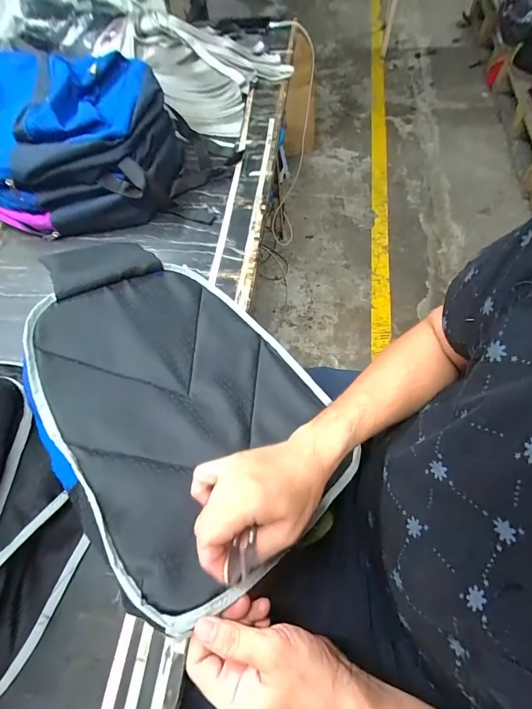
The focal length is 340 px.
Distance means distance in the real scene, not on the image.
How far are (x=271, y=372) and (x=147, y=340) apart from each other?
0.179m

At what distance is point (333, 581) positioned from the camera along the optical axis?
412 millimetres

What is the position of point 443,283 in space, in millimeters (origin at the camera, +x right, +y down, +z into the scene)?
(743, -299, 1441)

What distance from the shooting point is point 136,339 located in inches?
18.95

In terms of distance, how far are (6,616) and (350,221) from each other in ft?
5.648

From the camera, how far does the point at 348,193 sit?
5.690ft

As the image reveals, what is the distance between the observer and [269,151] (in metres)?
0.768

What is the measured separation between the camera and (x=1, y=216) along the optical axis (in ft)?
2.323

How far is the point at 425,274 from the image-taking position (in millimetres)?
1483

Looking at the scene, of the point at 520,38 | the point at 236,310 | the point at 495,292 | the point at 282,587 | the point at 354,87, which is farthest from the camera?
the point at 354,87

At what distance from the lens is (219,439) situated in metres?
0.423

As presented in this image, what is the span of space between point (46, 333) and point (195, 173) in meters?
0.487

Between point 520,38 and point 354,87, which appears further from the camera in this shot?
point 354,87

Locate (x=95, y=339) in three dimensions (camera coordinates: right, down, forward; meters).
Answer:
(-0.232, -0.021, 0.467)

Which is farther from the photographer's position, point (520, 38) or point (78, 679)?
point (520, 38)

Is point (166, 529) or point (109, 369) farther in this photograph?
point (109, 369)

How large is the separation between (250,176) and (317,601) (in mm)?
767

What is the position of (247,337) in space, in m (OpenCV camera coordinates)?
(-0.027, -0.025, 0.507)

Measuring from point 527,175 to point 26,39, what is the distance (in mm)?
1911

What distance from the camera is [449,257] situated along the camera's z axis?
1492mm

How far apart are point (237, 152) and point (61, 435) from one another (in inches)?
27.77

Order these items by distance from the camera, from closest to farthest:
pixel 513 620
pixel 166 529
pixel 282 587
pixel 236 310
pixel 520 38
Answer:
1. pixel 513 620
2. pixel 166 529
3. pixel 282 587
4. pixel 236 310
5. pixel 520 38

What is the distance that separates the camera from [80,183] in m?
0.648
